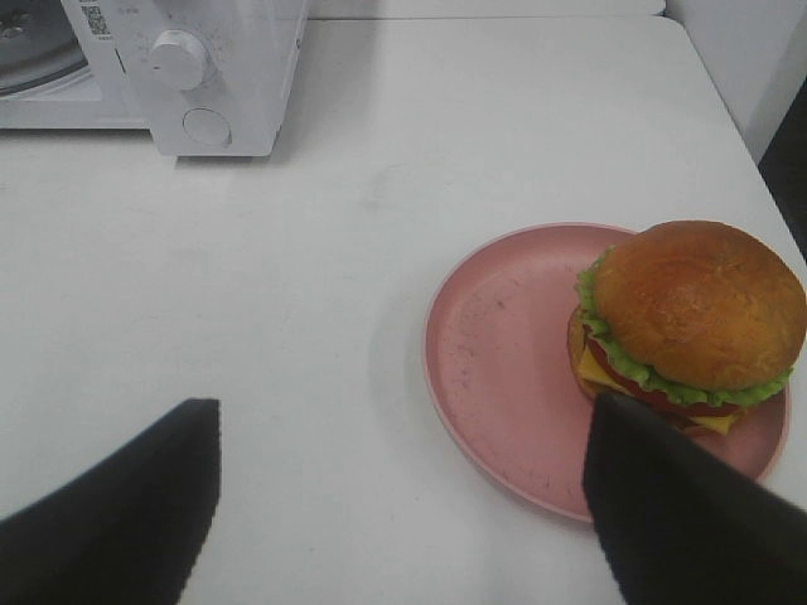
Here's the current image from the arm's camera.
- the burger located at (692, 325) L/R of the jaws: right
- the pink dish located at (505, 366) lateral side vs the fingertips: right
- jaw tips to the burger located at (692, 325) forward along the tool axis (metres): 0.166
- forward gap from the jaw tips along the tool axis to the pink dish located at (505, 366) (metres): 0.250
